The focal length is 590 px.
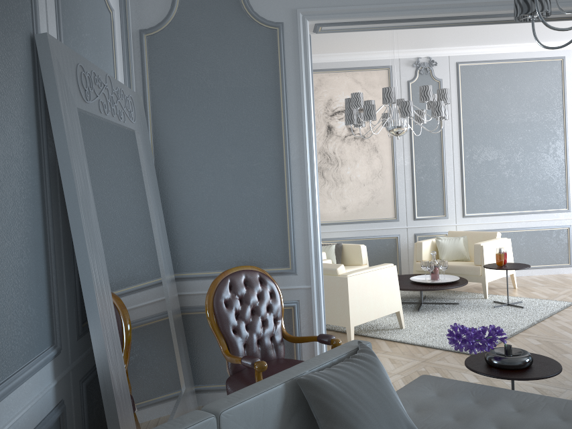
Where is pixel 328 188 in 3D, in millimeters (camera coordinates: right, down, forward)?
(502, -311, 7077)

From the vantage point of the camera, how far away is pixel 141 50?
11.0 feet

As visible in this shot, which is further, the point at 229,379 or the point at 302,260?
the point at 302,260

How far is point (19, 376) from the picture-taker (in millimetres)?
1663

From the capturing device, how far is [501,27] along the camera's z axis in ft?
20.2

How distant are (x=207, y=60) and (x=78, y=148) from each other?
1.53 meters

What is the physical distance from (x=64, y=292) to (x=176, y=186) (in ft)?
4.65

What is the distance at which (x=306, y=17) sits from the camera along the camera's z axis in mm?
3386

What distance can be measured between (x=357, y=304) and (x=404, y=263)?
2.75 meters

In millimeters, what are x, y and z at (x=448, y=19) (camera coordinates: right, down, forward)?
(957, -1142, 3490)

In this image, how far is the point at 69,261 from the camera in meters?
2.13

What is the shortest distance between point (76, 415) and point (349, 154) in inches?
211

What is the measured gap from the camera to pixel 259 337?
10.4 feet

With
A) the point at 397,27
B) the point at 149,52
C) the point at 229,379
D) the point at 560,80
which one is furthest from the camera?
the point at 560,80

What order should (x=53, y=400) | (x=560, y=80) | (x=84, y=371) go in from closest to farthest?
(x=53, y=400) → (x=84, y=371) → (x=560, y=80)

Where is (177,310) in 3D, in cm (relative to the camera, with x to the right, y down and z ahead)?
(-60, 53, 326)

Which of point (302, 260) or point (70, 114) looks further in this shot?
point (302, 260)

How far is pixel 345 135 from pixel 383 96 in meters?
1.82

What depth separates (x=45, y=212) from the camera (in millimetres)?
1932

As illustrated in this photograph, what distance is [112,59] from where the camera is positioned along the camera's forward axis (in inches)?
113

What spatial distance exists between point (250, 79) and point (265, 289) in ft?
3.91

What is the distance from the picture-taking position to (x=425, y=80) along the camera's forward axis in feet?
23.1
